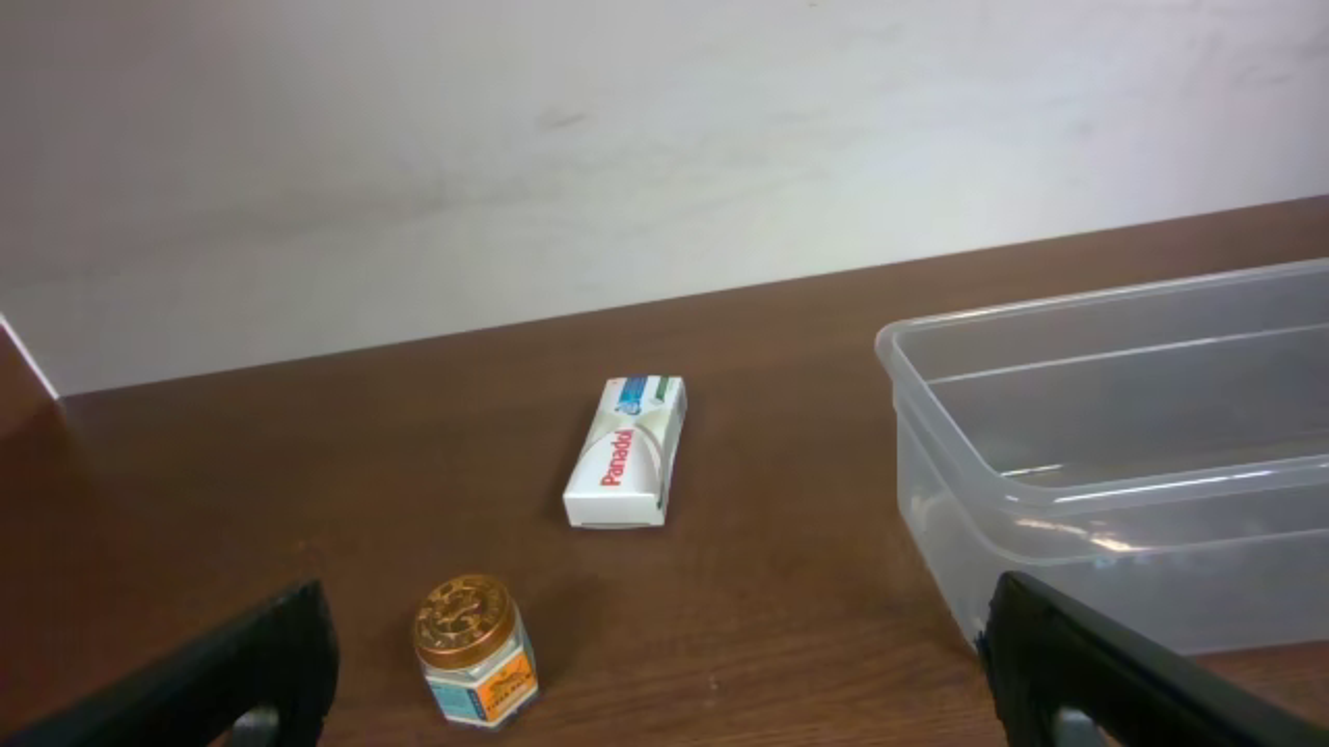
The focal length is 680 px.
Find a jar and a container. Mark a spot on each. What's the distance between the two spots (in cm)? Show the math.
Jar: pixel (472, 646), depth: about 24.7 cm
Container: pixel (1114, 411), depth: about 34.0 cm
Offset across the image: about 31.0 cm
Depth offset = 34.0 - 24.7 = 9.3 cm
Distance = sqrt(offset across the image^2 + depth offset^2) = sqrt(31.0^2 + 9.3^2) = 32.4 cm
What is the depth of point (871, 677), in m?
0.269
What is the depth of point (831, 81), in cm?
54.6
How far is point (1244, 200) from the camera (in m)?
0.623
